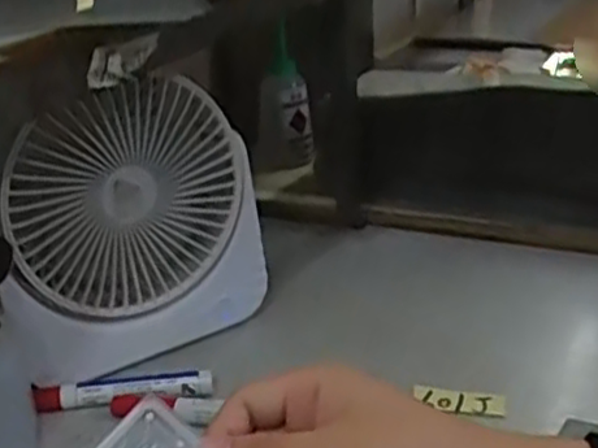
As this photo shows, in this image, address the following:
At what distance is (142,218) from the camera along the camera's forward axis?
1.896 feet

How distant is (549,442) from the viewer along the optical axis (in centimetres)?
36.2

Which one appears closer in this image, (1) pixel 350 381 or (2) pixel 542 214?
(1) pixel 350 381

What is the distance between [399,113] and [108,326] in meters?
0.542

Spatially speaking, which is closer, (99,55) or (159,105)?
(99,55)

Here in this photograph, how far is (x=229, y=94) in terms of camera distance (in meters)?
1.019

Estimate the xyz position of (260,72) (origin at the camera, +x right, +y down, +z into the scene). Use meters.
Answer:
(-0.042, -0.164, 0.937)

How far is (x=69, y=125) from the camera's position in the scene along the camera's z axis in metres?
0.522

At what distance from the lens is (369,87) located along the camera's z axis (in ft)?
3.855

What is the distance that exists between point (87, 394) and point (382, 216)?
375 millimetres

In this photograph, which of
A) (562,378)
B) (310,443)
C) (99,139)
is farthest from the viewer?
(562,378)

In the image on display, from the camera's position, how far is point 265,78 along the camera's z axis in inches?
37.40

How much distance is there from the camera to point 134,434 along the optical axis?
14.49 inches

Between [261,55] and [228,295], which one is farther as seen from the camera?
[261,55]

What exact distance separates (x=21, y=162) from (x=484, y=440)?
0.322 metres

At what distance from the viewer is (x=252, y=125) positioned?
1017mm

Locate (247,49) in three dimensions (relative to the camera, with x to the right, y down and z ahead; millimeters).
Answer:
(-56, -188, 939)

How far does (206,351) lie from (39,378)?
4.62 inches

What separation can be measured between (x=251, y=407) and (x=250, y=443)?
27 mm

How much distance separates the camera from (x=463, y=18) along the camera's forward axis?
1.752m

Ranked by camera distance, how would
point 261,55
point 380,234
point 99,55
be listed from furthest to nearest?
point 261,55
point 380,234
point 99,55

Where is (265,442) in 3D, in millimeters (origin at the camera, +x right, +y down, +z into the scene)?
(-14, 92, 360)

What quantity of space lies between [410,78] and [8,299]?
0.677m
